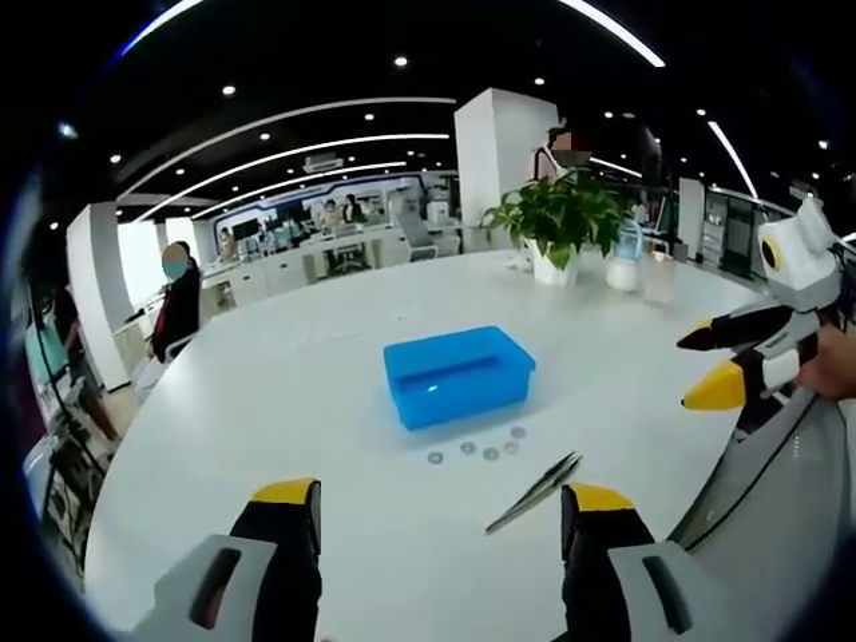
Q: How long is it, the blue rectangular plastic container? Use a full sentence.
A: The estimated length of the blue rectangular plastic container is 18.9cm.
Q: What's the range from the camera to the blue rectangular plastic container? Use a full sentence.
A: The distance between the lens and the blue rectangular plastic container is 40.2cm.
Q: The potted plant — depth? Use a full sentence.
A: The range from the camera to the potted plant is 57.6cm.
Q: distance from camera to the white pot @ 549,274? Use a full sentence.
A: From the lens, the white pot @ 549,274 is about 75.9cm away.
